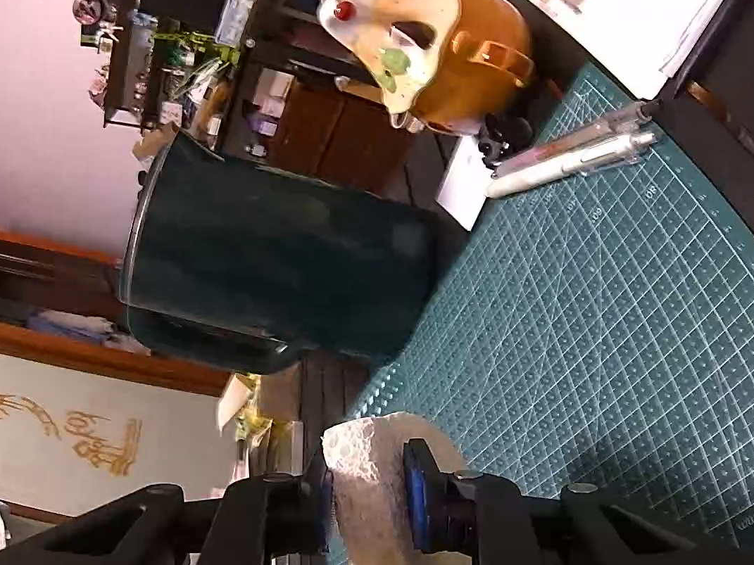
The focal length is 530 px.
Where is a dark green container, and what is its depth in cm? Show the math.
Position in the image: (250, 267)
Edge pixels: (132, 230), (416, 321)
Size in the image = sqrt((416 - 132)^2 + (321 - 230)^2) = 298 px
True size: about 22.4 cm
Depth = focal length * true size / size in the image = 530 * 22.4 / 298 = 39.8 cm
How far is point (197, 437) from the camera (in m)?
1.994
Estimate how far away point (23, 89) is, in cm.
195.0
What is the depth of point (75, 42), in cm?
181.4
